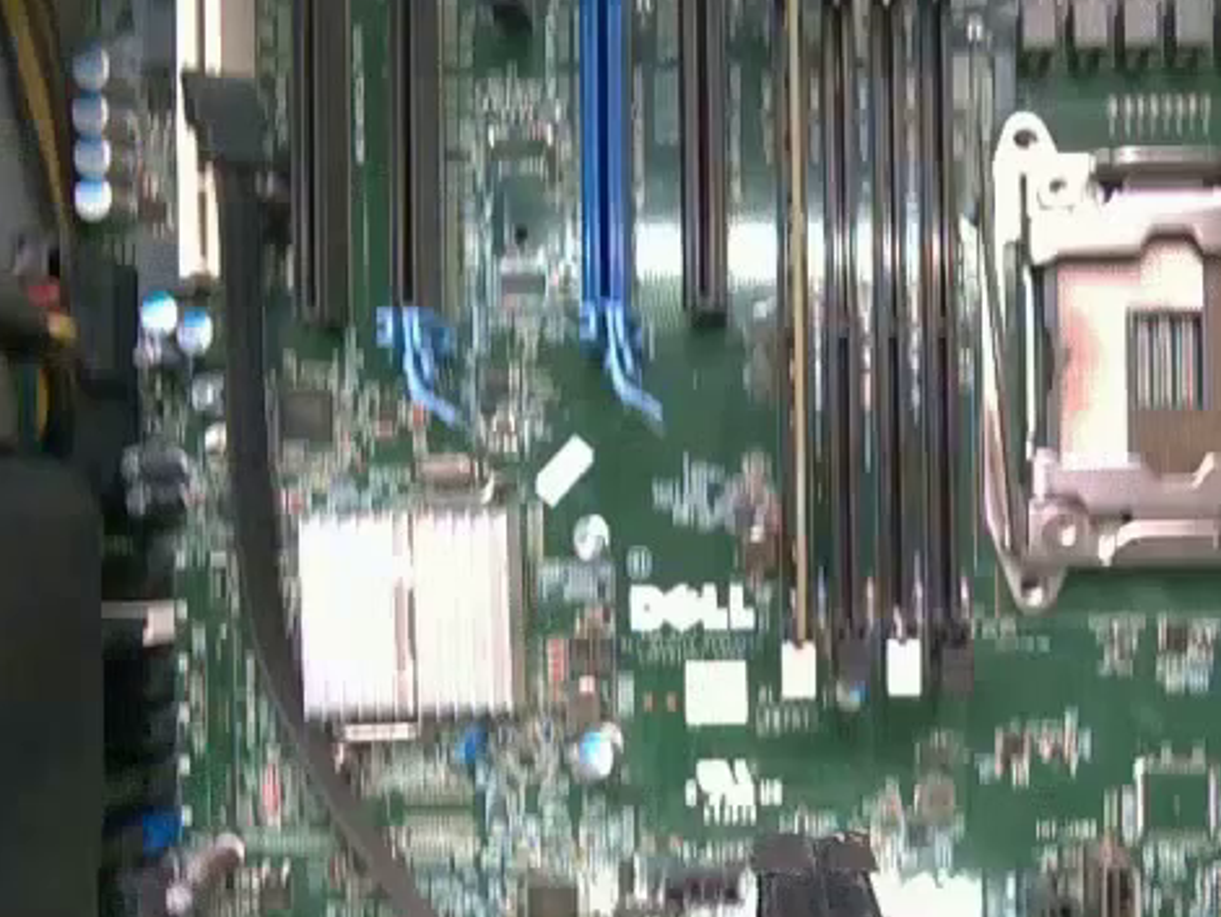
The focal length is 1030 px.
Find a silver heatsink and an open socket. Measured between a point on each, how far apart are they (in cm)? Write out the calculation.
Silver heatsink: at (403, 616), depth ~ 21.6 cm
Open socket: at (1170, 367), depth ~ 21.2 cm
Gap across the image ~ 16.9 cm
Depth gap = 21.6 - 21.2 = 0.4 cm
Straight-line distance = sqrt(gap across the image**2 + depth gap**2) = sqrt(16.9**2 + 0.4**2) = 16.9 cm
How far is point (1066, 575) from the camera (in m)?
0.214
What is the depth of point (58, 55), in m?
0.211
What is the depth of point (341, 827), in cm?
21.8
